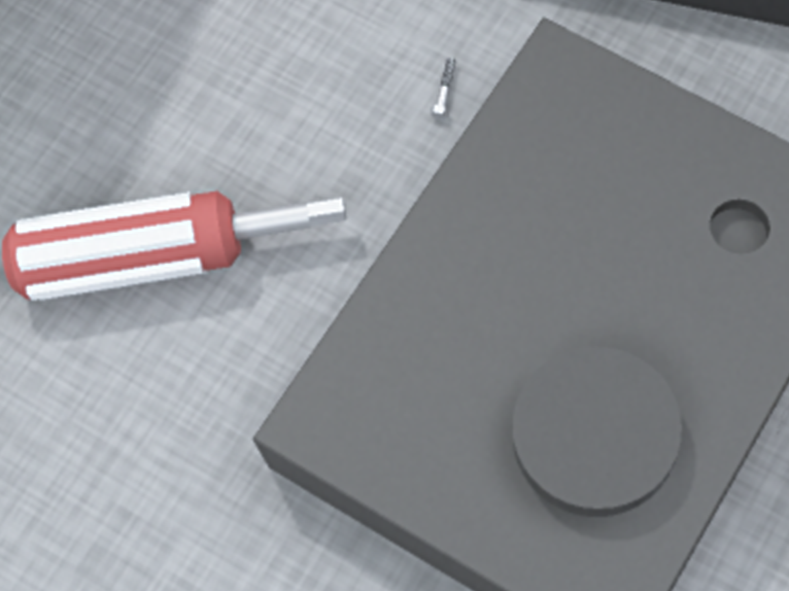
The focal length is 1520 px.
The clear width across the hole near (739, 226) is 1.6 cm.
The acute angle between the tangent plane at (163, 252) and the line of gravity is 36°.
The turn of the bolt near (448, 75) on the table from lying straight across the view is 78°.
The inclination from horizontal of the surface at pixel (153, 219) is 8°.
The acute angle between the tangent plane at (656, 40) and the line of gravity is 90°.
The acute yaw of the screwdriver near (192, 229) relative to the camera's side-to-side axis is 8°.
